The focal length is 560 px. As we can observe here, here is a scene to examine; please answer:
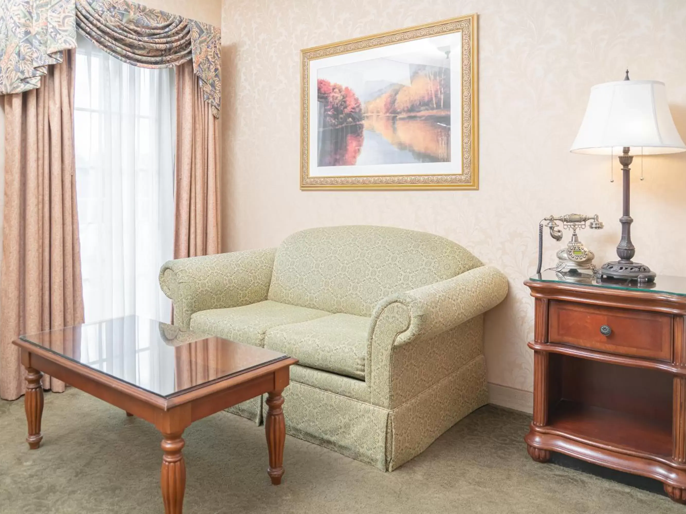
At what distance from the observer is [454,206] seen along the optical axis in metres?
3.27

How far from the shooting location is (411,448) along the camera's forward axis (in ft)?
8.23

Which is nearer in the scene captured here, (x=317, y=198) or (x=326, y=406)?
(x=326, y=406)

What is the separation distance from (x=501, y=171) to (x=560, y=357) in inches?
40.7

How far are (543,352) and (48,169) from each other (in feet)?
9.54

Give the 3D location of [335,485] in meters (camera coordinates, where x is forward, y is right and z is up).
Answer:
(2.29, -0.03, -0.94)

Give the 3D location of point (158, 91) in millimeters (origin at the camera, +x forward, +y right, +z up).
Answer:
(3949, -1311, 1183)

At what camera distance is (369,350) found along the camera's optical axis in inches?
96.0

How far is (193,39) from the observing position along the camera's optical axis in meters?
3.95

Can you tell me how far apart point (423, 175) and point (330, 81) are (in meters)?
0.98

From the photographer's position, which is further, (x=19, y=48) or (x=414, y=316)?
(x=19, y=48)

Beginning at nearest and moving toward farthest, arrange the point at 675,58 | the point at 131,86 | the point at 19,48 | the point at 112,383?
the point at 112,383
the point at 675,58
the point at 19,48
the point at 131,86

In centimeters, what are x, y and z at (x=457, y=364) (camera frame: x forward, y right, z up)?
(291, 59, -56)

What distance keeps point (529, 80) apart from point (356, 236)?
4.24ft

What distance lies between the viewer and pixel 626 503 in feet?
7.17

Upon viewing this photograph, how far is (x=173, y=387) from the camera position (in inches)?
74.5

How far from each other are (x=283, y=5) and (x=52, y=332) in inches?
108

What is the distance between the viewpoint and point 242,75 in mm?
4274

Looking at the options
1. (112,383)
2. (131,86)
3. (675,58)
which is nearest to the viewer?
(112,383)

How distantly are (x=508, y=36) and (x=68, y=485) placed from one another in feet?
9.87

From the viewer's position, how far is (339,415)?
2.56 metres

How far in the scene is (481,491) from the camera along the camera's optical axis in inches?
88.9

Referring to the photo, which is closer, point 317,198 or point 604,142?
point 604,142
